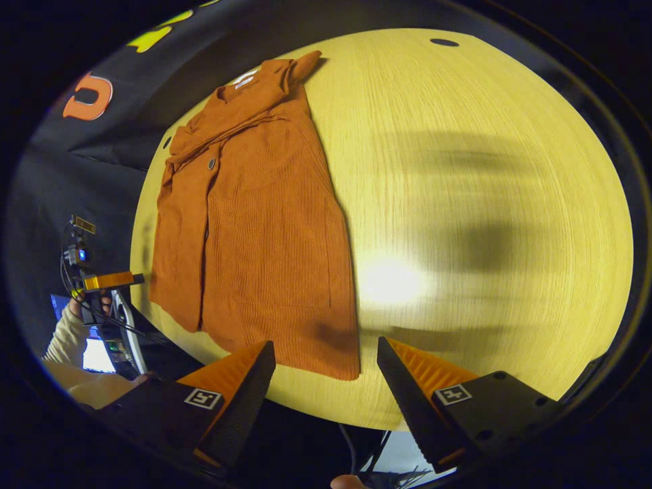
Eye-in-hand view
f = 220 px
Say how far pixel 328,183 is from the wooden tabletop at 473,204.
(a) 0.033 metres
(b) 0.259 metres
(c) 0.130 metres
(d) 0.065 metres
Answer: c
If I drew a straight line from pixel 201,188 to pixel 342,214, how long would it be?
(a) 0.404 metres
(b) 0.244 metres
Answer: b
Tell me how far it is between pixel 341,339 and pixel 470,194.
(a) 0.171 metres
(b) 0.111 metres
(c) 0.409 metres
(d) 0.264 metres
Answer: a
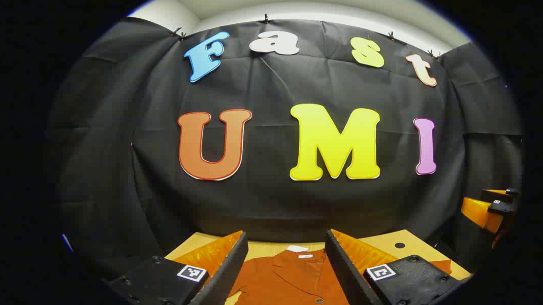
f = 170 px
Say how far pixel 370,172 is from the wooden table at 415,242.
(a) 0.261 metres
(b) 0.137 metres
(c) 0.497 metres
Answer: c
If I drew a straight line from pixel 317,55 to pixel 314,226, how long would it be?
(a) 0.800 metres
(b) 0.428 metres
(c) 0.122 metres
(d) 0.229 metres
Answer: a
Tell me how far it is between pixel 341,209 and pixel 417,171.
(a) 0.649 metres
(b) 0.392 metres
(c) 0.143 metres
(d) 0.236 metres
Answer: b
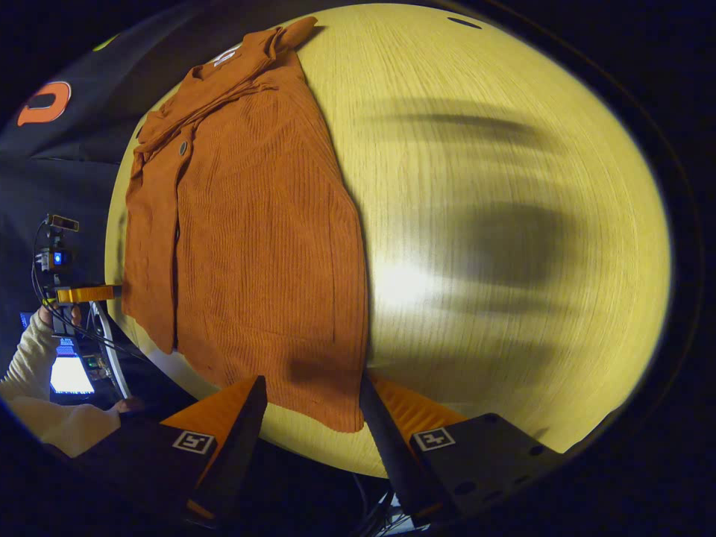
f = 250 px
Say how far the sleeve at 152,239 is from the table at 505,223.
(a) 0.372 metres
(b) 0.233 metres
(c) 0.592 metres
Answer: a
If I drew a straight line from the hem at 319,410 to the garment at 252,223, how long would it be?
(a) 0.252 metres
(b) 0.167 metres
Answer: b
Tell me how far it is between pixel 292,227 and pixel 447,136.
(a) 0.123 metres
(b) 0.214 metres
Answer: a
